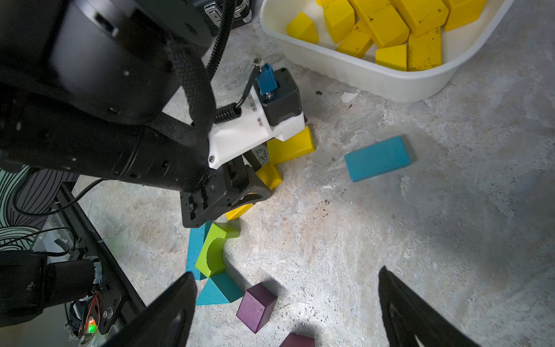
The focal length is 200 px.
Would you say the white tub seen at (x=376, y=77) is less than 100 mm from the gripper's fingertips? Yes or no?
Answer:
no
